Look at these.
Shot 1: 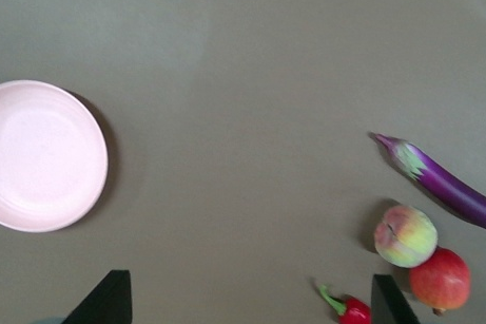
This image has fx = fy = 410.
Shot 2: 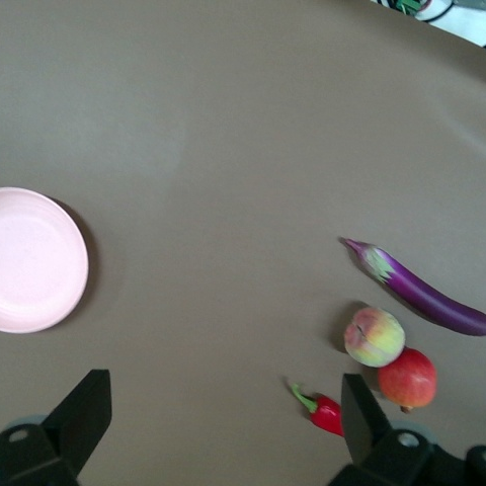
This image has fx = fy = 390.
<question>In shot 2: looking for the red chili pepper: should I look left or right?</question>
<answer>right</answer>
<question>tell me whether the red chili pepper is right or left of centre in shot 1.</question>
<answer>right</answer>
